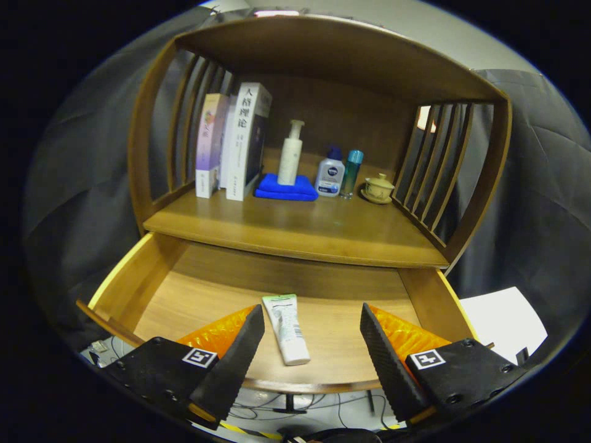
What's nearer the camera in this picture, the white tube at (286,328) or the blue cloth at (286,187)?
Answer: The white tube is nearer.
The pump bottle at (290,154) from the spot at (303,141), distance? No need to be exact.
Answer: That's roughly 112 millimetres.
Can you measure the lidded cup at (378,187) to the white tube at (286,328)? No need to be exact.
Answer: About 412 millimetres.
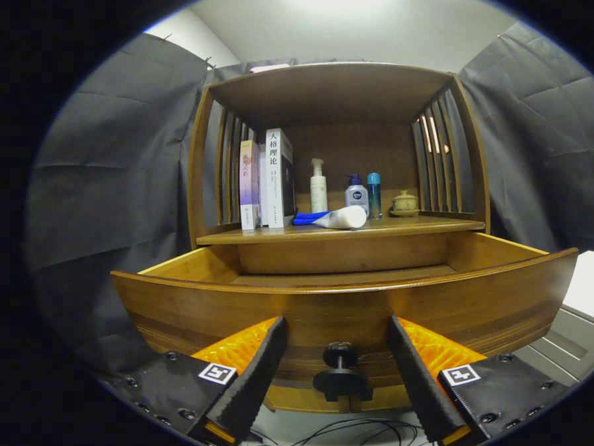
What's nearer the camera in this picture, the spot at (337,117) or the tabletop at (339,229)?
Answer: The tabletop at (339,229) is nearer.
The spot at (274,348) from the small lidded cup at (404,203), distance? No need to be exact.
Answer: That's roughly 544 millimetres.
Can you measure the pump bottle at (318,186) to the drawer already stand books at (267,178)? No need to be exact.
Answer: About 148 millimetres.
